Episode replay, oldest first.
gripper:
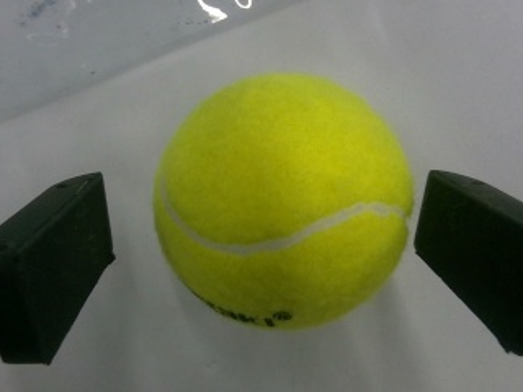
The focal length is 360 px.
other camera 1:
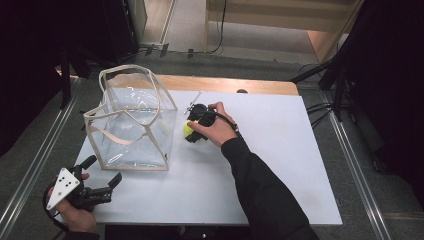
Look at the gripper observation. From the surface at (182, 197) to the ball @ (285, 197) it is 22 millimeters.
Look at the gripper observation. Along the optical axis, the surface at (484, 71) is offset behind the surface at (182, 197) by 67 millimeters.
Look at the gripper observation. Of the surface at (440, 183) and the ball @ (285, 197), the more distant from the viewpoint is the surface at (440, 183).
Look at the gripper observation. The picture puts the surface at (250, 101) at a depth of 74 millimeters.
